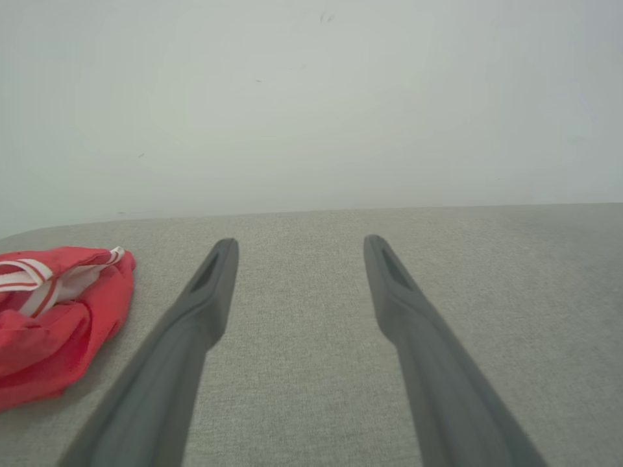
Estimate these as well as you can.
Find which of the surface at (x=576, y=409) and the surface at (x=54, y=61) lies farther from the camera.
The surface at (x=54, y=61)
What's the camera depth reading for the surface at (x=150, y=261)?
Around 33.9 cm
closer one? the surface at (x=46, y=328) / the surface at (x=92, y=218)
The surface at (x=46, y=328)
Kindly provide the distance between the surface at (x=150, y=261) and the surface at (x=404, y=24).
Around 50.1 cm
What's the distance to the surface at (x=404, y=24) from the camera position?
Around 48.5 cm
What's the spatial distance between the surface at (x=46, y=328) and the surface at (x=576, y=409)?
Around 33.4 cm
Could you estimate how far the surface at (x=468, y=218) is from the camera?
Around 43.1 cm
